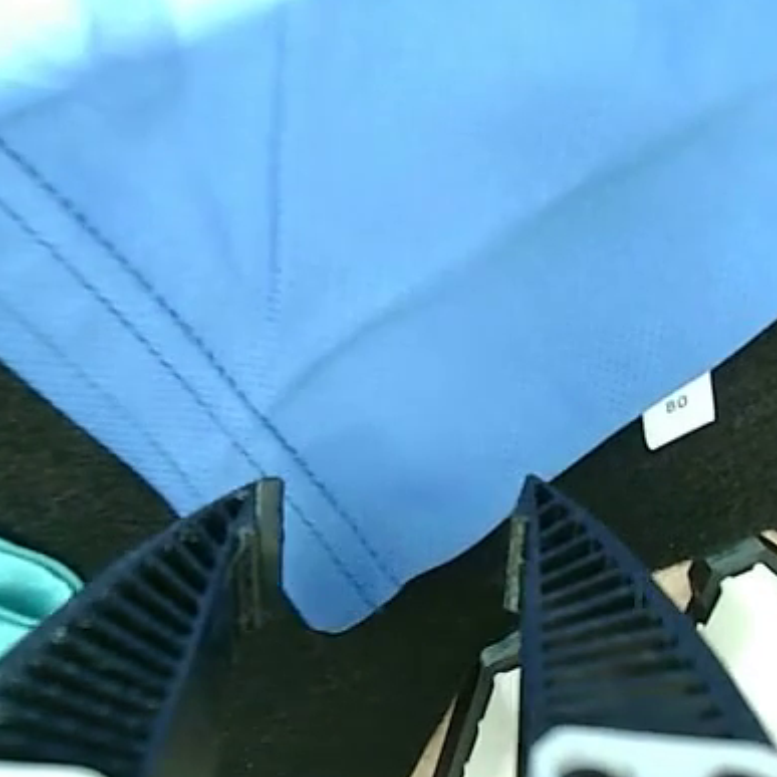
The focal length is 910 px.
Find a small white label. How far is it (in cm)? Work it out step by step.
Location: (687, 408)
Edge pixels: (644, 430), (714, 395)
Apparent size = √((714 − 644)² + (430 − 395)²) = 78 px
Actual size ≈ 1.5 cm
Distance = focal length × actual size / apparent size = 910 × 1.5 / 78 = 17.5 cm
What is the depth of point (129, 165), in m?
0.14
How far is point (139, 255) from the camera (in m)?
0.14
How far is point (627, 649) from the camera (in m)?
0.09
